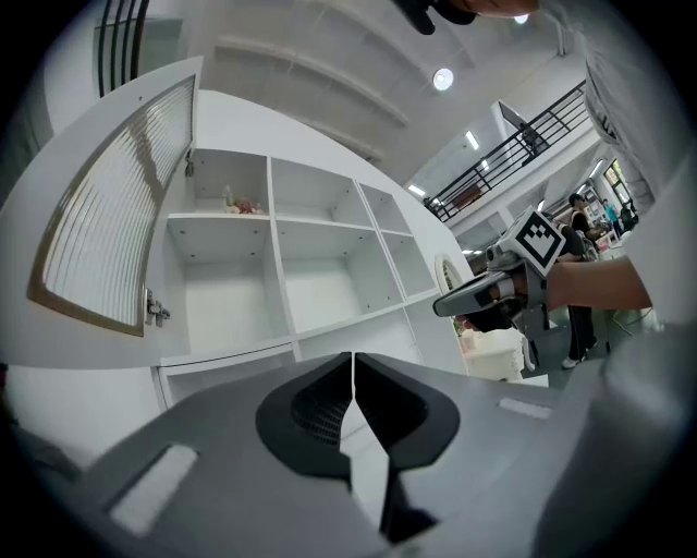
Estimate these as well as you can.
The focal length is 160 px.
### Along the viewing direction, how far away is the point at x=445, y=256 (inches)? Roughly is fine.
58 inches

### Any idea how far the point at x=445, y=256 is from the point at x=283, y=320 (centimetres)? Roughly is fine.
161 centimetres

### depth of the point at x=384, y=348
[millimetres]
719 millimetres

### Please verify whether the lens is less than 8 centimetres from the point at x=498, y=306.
no

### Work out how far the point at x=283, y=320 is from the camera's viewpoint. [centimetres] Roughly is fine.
34 centimetres

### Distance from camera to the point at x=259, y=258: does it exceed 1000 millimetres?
no

